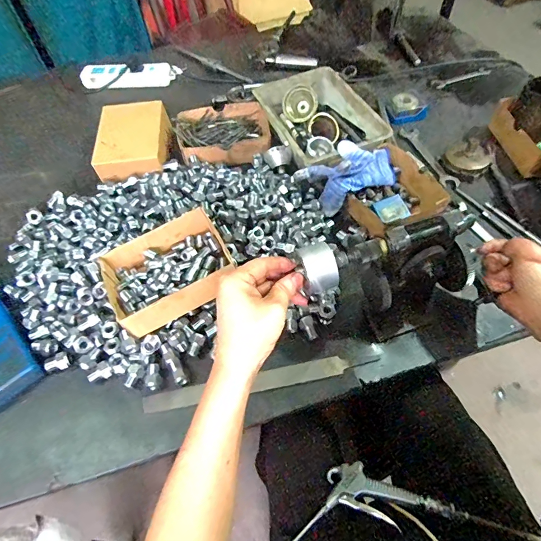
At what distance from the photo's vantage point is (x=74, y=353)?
47.3 cm

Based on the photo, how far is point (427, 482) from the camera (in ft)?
1.63

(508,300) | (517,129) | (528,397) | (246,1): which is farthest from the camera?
(246,1)

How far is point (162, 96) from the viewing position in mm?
873

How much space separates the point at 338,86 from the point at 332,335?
51.6 cm

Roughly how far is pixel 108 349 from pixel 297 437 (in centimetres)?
31.9

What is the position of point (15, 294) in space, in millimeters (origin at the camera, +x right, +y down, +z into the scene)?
(-373, 36, 533)

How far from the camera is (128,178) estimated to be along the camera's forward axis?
0.64 m

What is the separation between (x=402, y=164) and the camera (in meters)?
0.63

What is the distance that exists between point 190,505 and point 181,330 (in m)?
0.24

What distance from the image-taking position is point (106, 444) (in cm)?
44.2

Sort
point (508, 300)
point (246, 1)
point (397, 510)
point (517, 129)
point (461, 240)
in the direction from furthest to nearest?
point (246, 1), point (517, 129), point (461, 240), point (397, 510), point (508, 300)

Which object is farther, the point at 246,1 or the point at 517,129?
the point at 246,1

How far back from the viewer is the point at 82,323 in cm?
48.7

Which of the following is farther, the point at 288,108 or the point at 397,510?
the point at 288,108

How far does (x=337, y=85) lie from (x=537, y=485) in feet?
3.47

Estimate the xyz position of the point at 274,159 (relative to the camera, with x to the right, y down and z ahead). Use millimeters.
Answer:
(8, -202, 667)

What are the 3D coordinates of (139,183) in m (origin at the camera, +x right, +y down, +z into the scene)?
(-0.225, -0.149, 0.627)

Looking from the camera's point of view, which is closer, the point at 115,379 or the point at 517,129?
the point at 115,379

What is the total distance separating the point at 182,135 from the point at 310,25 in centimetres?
55.1

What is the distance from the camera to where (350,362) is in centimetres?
47.2

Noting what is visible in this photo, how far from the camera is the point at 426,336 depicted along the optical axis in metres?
0.49
